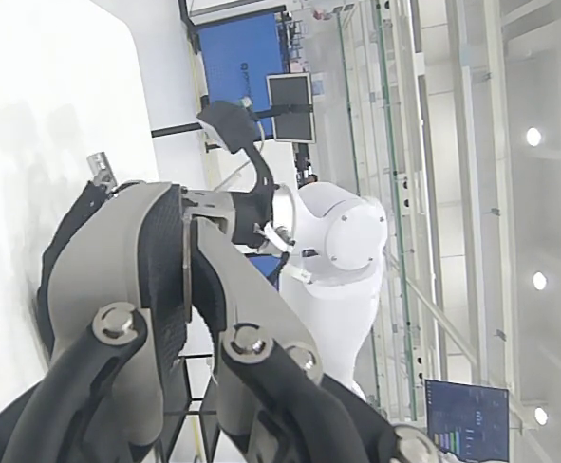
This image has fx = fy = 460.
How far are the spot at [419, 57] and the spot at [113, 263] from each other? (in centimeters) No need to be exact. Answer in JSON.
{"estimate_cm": 546}
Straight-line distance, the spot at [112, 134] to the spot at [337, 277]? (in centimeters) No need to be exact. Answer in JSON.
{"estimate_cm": 38}
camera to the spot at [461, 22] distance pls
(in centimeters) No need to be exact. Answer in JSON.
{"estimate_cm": 469}
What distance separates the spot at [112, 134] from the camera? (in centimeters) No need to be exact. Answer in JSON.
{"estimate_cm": 64}
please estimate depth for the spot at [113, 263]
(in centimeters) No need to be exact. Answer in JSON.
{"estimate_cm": 10}
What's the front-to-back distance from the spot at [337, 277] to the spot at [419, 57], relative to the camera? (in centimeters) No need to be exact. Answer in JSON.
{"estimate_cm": 452}
